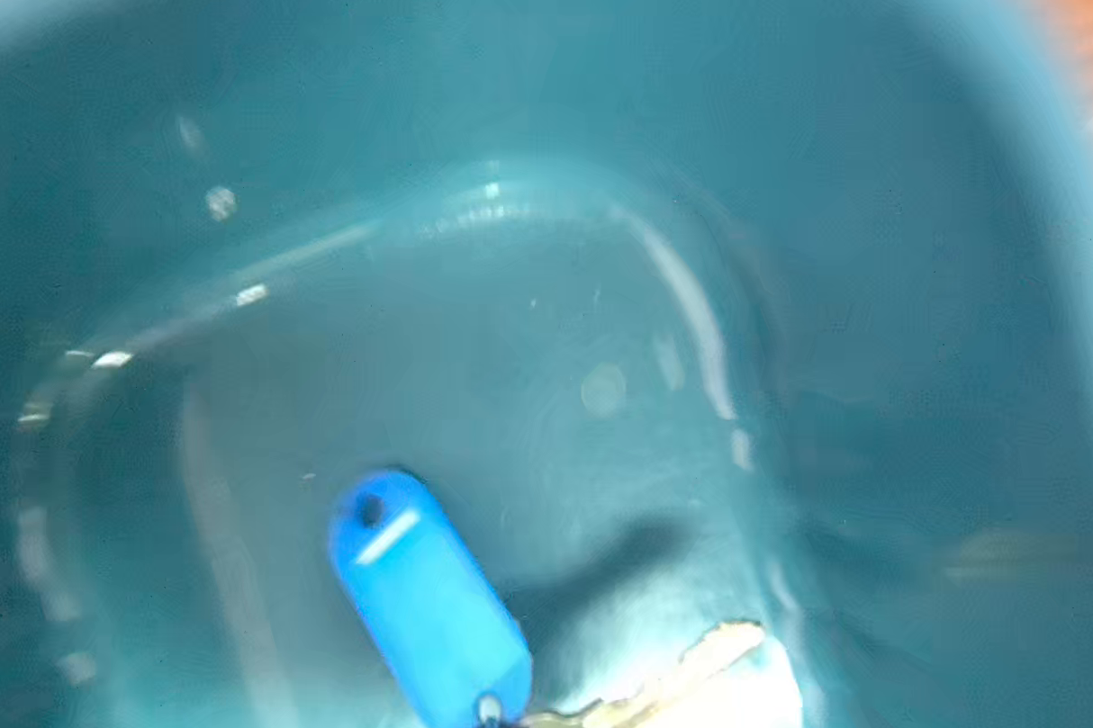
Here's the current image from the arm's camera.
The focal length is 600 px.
Edge to edge, the blue-tagged key spans 2.0 cm.
The blue-tagged key lies at roughly 9.4 cm from the camera.
The object referred to as the blue-tagged key is roughly 3.9 cm long.
